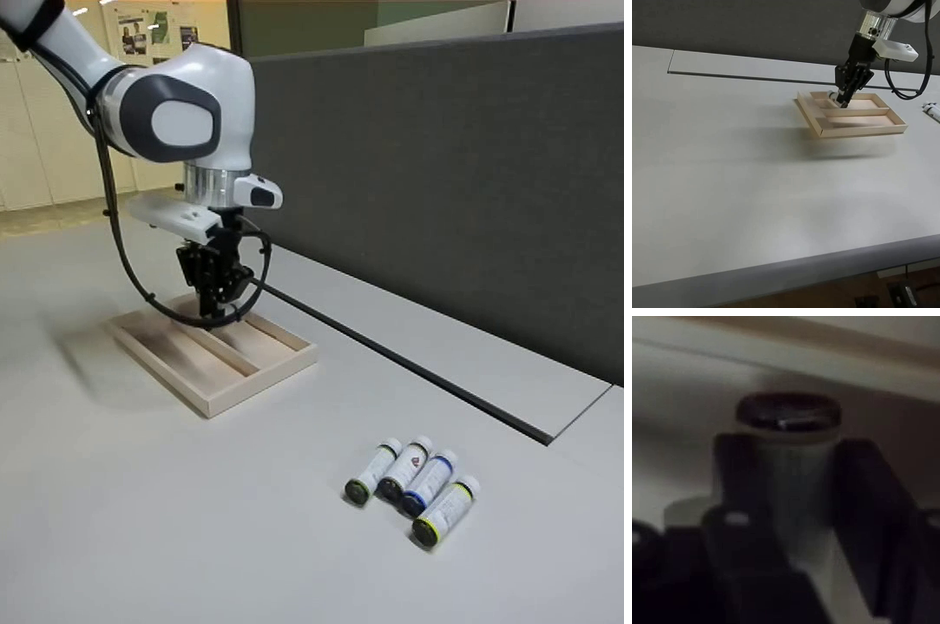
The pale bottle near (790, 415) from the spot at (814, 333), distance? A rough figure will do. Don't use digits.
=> thirty-eight millimetres
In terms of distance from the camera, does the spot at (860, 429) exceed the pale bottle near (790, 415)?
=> yep
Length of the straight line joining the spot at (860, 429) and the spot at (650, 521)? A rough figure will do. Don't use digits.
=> sixty-three millimetres
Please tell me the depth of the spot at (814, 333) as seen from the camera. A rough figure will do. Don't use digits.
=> two hundred two millimetres
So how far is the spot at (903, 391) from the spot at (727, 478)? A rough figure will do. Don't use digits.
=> sixty-six millimetres
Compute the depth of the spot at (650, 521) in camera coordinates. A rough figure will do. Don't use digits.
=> two hundred eight millimetres
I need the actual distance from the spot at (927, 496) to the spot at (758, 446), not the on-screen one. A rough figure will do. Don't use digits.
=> seventy-eight millimetres
